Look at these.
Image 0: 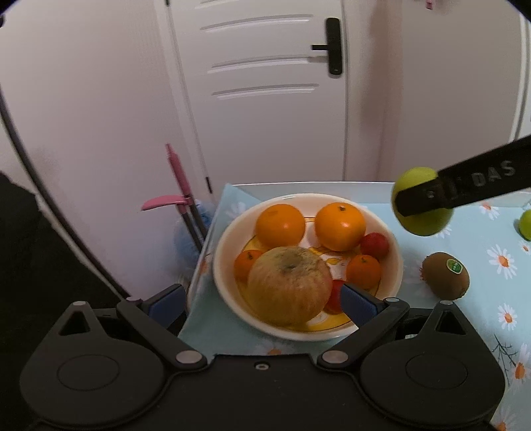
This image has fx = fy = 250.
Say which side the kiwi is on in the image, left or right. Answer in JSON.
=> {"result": "right"}
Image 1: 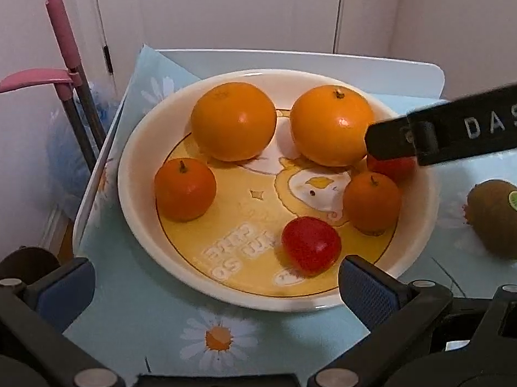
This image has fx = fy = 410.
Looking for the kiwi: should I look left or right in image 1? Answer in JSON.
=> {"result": "right"}
